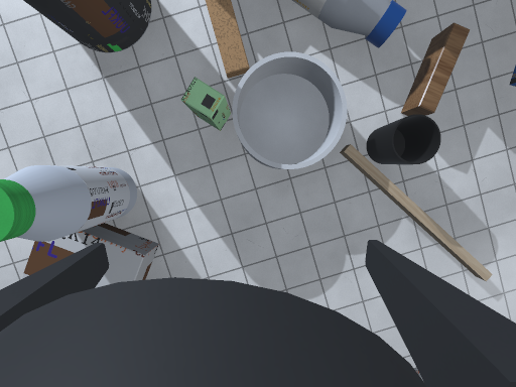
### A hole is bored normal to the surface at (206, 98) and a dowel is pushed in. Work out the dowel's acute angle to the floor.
90°.

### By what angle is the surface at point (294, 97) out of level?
0°.

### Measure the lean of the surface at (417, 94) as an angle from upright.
0°.

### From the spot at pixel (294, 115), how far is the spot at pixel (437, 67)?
11 centimeters.

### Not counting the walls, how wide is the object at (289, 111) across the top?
8 centimeters.

